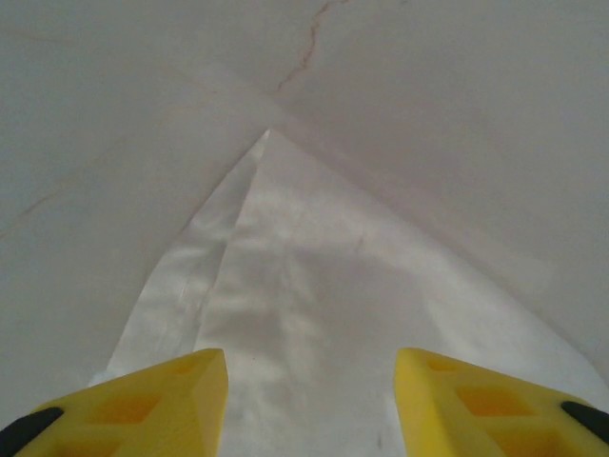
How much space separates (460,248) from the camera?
5.73 inches

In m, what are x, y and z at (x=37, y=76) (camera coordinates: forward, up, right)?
(0.120, 0.049, -0.086)

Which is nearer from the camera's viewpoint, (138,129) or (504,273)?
(138,129)

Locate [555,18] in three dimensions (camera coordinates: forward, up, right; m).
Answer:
(0.139, 0.078, 0.094)

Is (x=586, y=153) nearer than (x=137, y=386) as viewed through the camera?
No

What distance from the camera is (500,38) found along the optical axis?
5.40 inches

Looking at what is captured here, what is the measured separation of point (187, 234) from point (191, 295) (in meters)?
0.02

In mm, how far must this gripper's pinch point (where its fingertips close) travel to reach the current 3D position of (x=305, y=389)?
58

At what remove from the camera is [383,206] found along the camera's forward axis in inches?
5.49

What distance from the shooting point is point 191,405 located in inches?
2.74

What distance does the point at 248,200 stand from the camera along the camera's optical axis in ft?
0.44

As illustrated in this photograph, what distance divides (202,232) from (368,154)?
66 mm

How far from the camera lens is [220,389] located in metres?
0.09

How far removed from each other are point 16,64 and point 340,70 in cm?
10.5

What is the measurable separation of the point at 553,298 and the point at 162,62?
17.5cm

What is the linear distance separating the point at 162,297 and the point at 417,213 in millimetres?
99

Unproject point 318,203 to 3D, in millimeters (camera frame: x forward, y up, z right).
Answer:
(136, 9, 5)

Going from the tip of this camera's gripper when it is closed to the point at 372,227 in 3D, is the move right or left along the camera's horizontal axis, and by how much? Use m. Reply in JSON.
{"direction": "right", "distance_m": 0.024}

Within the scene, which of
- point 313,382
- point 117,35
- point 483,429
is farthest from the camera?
point 313,382

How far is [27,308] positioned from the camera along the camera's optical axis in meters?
0.13

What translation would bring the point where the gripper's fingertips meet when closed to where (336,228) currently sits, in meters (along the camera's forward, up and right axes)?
(0.045, 0.035, 0.010)

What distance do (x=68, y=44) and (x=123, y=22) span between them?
19 millimetres

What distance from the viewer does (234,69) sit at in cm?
12.7

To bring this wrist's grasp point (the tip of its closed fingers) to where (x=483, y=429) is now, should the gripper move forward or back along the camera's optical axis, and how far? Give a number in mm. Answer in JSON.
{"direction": "back", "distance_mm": 36}

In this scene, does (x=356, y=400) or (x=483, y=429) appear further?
(x=356, y=400)

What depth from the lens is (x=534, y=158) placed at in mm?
145

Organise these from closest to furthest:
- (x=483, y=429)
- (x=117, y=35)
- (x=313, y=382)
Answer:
(x=483, y=429) < (x=117, y=35) < (x=313, y=382)
